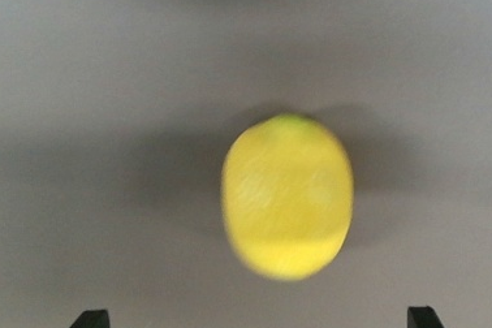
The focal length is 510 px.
Input: To grasp the lemon, what opening width is needed? Use centimetres. Roughly is fine. Return JSON.
Output: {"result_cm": 6}
Input: How far off is the lemon from whoever took this picture? Use centimetres. Roughly is fine. Return JSON.
Output: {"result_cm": 22}
